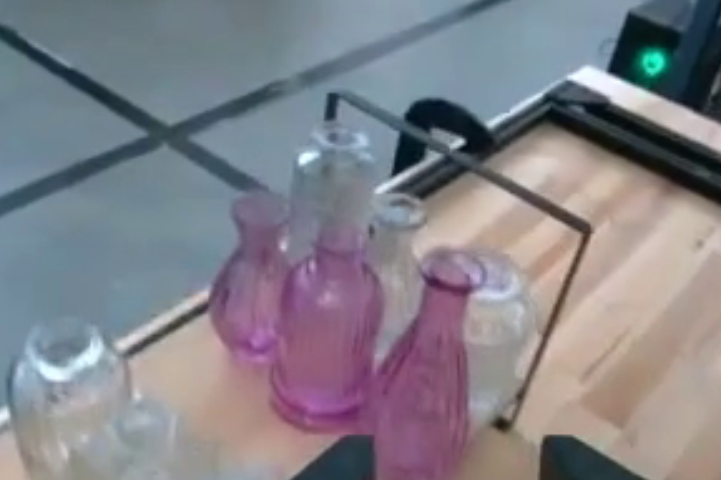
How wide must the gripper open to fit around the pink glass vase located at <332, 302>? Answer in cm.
about 5.5 cm

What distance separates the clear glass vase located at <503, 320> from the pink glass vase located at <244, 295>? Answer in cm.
about 15.7 cm

